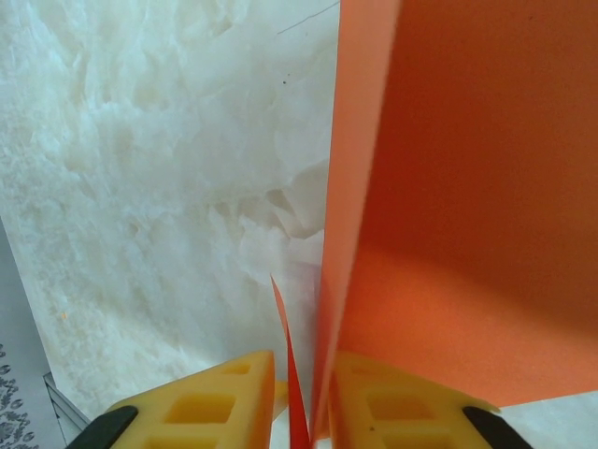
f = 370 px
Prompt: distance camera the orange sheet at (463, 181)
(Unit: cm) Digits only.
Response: 10

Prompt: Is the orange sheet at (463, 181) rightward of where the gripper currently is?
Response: Yep.

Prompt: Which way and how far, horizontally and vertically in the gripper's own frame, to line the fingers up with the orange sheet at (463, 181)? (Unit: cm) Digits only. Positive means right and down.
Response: 4, -4

